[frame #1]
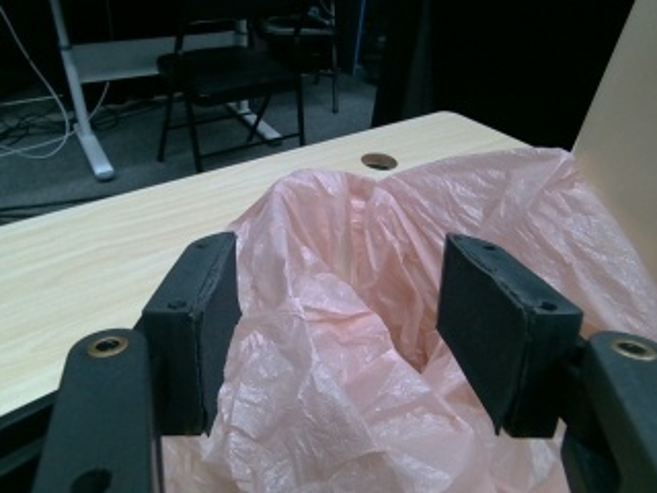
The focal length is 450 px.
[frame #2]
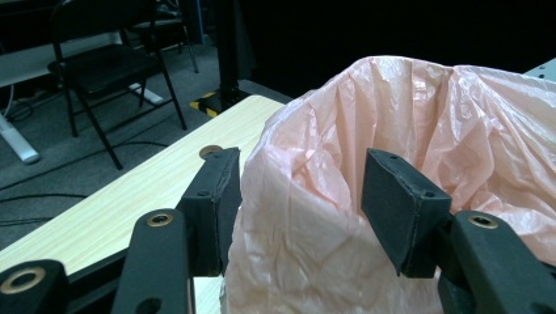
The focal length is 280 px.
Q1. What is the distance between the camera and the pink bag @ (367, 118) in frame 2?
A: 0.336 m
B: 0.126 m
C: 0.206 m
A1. C

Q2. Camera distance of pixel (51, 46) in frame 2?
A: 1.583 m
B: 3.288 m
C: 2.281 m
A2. A

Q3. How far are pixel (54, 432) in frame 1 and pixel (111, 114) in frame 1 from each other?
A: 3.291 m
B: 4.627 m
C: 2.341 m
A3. C

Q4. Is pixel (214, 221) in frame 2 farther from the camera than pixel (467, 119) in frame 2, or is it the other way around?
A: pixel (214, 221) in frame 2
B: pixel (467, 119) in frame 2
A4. B

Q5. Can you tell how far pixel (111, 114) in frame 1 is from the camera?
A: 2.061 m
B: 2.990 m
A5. A

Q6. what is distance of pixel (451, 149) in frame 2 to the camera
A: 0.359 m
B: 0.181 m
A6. B

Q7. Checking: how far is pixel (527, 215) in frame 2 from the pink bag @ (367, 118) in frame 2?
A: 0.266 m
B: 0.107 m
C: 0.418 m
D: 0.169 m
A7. B

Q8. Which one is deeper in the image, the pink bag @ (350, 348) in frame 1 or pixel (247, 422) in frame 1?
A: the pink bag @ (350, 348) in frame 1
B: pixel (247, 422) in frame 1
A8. A

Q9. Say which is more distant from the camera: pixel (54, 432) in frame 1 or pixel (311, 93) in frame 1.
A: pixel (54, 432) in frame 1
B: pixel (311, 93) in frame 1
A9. B

